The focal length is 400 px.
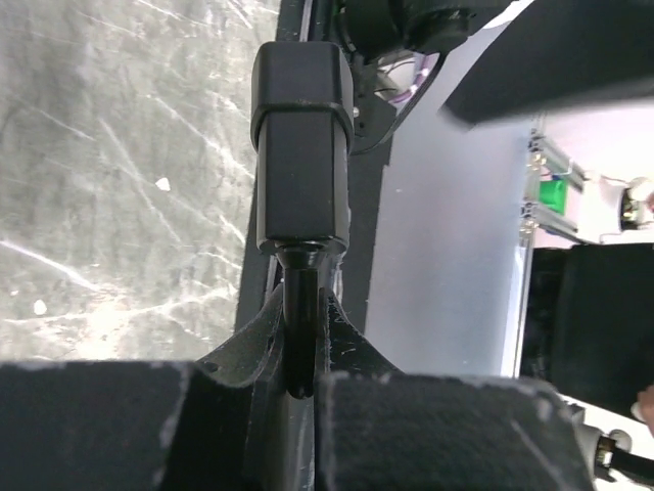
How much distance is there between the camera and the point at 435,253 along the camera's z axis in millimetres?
514

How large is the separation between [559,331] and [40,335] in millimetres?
977

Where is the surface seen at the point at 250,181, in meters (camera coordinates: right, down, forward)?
(-0.061, -0.054, 0.325)

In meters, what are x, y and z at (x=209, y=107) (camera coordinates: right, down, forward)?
(-0.086, -0.105, 0.297)

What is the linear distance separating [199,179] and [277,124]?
221 millimetres

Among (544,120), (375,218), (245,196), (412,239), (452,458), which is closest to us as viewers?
(452,458)

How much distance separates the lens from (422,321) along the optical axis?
0.505m

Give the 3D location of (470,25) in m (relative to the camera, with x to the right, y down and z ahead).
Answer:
(0.111, -0.171, 0.304)

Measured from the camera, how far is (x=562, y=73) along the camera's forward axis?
0.439 feet

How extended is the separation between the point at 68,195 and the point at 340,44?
0.867 feet

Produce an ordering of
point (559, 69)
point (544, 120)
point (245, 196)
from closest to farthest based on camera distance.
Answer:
point (559, 69), point (245, 196), point (544, 120)

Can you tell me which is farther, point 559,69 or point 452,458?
point 559,69

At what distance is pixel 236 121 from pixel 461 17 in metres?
0.184

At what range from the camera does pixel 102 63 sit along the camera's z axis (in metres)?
0.247

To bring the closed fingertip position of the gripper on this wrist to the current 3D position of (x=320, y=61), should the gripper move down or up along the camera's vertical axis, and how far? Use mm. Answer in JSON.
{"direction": "up", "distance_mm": 61}

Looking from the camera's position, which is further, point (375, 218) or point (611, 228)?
point (611, 228)

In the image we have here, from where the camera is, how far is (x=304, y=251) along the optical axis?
9.4 cm

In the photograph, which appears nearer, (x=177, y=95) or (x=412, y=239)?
(x=177, y=95)

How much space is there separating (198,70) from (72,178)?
0.385 feet

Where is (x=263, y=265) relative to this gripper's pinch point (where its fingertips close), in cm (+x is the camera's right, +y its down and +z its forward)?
(-4.8, -0.3, 19.4)

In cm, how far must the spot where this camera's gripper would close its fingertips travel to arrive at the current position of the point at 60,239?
17.9

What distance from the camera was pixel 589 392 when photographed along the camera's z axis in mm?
849

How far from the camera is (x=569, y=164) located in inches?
30.69

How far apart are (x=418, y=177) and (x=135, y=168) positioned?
0.319 meters

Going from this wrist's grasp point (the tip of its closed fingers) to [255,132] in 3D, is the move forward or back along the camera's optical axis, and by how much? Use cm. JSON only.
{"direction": "back", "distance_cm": 5.2}

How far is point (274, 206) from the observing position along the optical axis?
0.296 ft

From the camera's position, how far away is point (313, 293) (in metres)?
0.097
